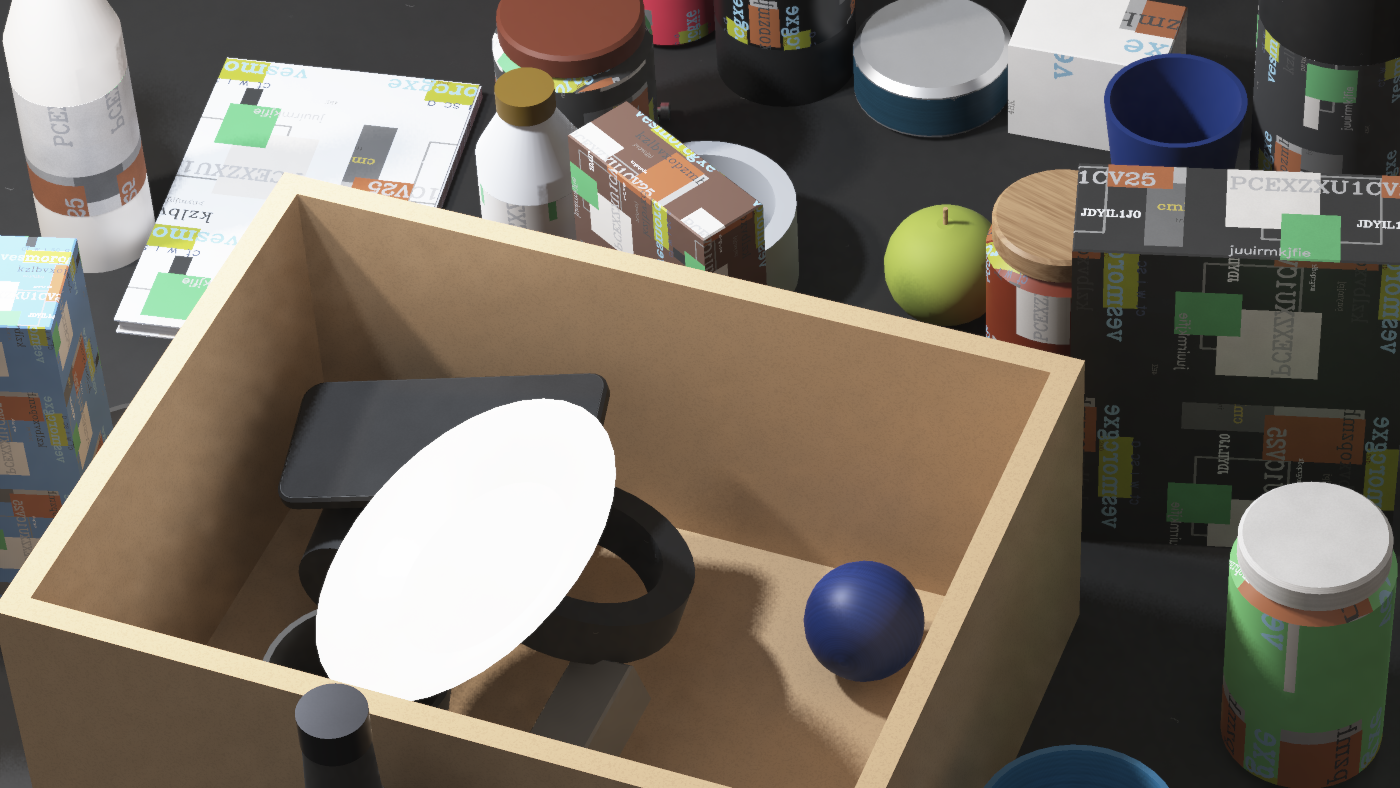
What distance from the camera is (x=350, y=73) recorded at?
246.8cm

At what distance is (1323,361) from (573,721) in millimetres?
386

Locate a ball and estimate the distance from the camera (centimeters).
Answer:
(864, 621), 211.0 centimeters

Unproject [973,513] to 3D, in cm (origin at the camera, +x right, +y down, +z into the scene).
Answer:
(12.8, 5.6, 213.7)

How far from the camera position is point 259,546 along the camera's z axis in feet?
7.28

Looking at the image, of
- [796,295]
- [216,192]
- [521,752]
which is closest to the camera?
[521,752]

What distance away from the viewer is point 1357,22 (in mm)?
2196

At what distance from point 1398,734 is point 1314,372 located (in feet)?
0.57

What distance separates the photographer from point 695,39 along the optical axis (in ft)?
8.14

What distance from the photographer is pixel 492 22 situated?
8.229 ft

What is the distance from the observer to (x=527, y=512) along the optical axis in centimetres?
206.8

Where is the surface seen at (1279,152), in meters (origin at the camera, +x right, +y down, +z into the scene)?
(0.290, -0.121, 2.275)

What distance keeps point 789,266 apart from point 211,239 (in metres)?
0.31

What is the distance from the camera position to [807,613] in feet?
6.99

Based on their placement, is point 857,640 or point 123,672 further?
point 857,640

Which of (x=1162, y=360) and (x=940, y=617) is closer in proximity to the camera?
(x=940, y=617)

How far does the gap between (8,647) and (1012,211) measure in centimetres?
54.1

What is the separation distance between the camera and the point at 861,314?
2085 mm
